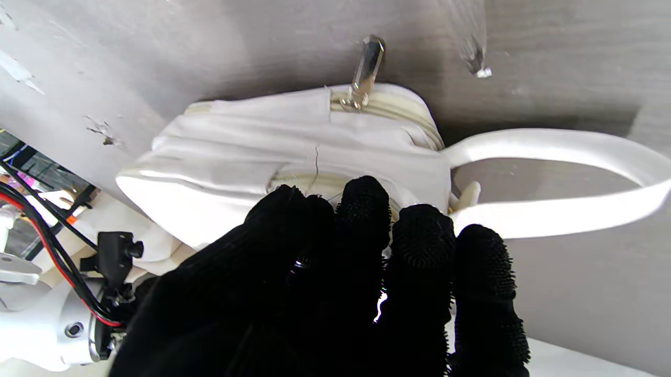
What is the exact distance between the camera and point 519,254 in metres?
0.26

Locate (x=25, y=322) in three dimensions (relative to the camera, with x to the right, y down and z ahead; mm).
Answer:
(-237, 96, 220)

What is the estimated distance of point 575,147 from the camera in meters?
0.13

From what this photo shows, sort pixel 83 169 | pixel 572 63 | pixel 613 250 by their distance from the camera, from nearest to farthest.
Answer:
1. pixel 572 63
2. pixel 613 250
3. pixel 83 169

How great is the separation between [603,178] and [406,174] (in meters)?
0.12

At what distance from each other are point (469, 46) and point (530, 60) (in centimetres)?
2.6

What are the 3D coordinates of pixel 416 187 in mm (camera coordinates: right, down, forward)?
(43, -6, 141)

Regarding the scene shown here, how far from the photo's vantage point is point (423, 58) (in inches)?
5.50

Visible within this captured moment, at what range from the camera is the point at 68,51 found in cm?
26.3

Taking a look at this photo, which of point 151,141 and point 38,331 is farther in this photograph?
point 151,141

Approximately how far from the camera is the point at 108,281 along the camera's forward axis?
0.822ft

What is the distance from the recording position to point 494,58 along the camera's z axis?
0.415 feet

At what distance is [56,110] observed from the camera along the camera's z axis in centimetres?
42.4

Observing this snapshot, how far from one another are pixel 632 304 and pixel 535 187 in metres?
0.19

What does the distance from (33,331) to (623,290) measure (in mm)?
486

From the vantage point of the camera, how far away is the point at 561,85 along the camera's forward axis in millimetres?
125

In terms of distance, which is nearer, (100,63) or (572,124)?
(572,124)

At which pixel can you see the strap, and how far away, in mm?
(555, 184), 173 mm
